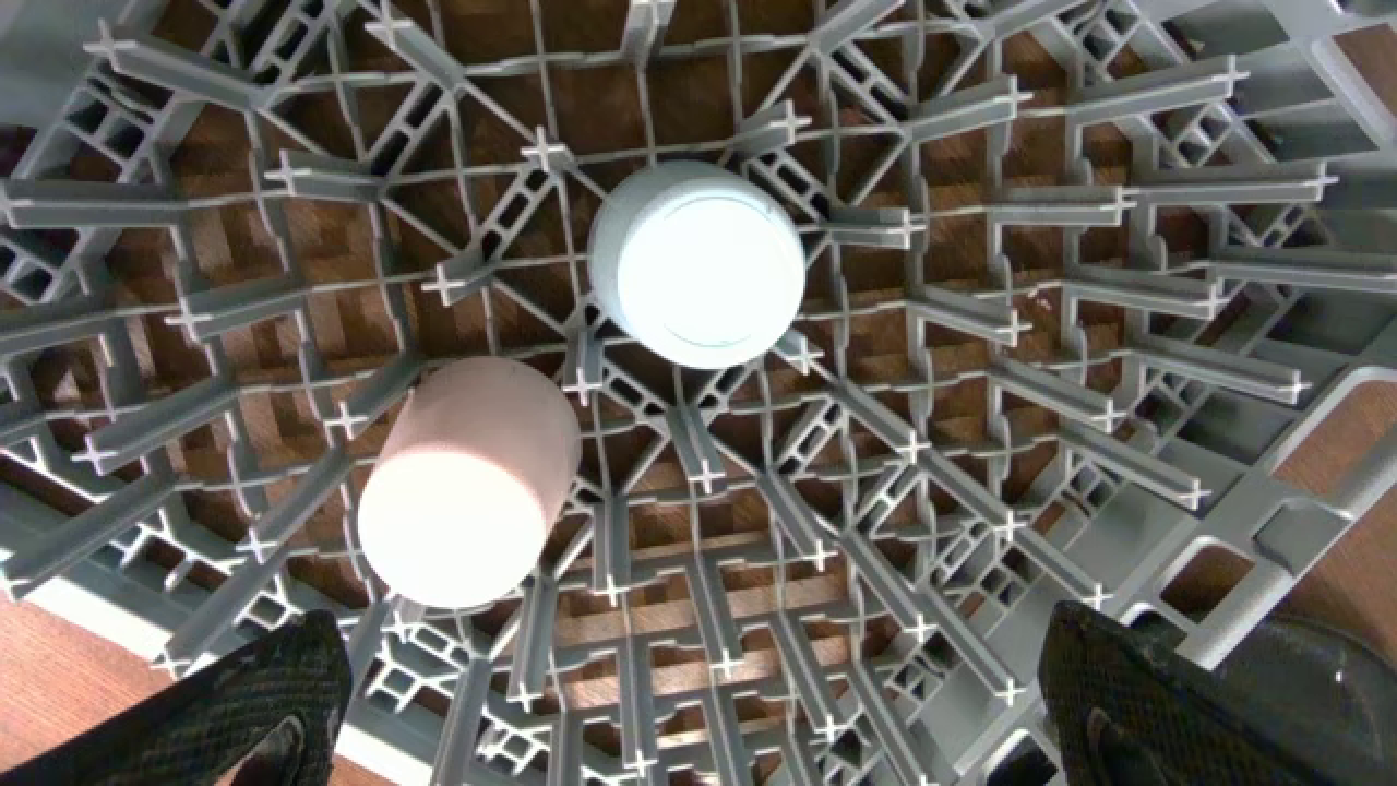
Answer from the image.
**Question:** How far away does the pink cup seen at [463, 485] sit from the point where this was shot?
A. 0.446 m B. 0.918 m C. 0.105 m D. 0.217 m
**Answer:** D

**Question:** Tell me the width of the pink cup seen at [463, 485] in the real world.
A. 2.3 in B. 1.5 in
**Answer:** A

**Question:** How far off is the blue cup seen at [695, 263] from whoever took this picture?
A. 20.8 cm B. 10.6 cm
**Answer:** A

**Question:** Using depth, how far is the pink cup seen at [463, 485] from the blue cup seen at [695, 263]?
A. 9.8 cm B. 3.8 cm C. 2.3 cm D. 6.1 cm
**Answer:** A

